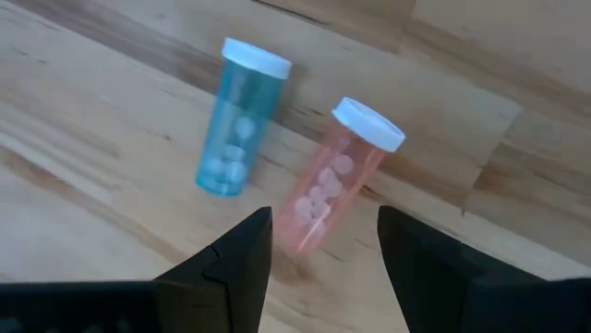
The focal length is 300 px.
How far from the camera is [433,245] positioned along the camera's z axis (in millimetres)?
74

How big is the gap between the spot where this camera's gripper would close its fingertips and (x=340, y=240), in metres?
0.03

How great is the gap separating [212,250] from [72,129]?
15.5 cm

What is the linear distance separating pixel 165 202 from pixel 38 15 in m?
0.12

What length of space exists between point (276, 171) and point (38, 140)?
157 millimetres

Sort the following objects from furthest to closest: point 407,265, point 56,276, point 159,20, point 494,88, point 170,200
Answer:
point 56,276
point 170,200
point 159,20
point 494,88
point 407,265

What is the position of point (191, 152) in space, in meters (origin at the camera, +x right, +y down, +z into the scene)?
(-0.056, -0.007, 0.151)

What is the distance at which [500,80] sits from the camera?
0.11m

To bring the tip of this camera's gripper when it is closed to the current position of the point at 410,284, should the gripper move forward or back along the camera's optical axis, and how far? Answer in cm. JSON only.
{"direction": "back", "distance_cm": 2.7}

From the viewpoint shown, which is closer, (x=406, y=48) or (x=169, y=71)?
(x=406, y=48)

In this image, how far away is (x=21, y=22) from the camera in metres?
0.17

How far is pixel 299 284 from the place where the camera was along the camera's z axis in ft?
0.49

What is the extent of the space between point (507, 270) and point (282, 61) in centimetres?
10.3

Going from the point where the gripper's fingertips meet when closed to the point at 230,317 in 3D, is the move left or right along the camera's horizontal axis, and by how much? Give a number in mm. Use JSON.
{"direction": "left", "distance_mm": 25}

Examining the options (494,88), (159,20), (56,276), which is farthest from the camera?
(56,276)

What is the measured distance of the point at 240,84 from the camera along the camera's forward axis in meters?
0.12

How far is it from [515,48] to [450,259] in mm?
84

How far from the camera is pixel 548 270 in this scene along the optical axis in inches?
4.56

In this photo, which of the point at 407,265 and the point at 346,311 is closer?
the point at 407,265

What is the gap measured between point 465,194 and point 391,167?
0.101 feet

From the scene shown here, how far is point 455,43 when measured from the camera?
109mm

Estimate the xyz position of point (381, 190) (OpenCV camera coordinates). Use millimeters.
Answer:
(34, 10, 128)

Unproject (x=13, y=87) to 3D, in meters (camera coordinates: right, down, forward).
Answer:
(-0.174, -0.047, 0.178)

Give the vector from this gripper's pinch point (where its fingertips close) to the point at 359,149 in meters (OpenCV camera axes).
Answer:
(0.014, -0.026, 0.018)

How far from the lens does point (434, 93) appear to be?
11.5 centimetres

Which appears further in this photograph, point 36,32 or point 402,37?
point 36,32

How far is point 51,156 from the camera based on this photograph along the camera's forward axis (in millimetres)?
181
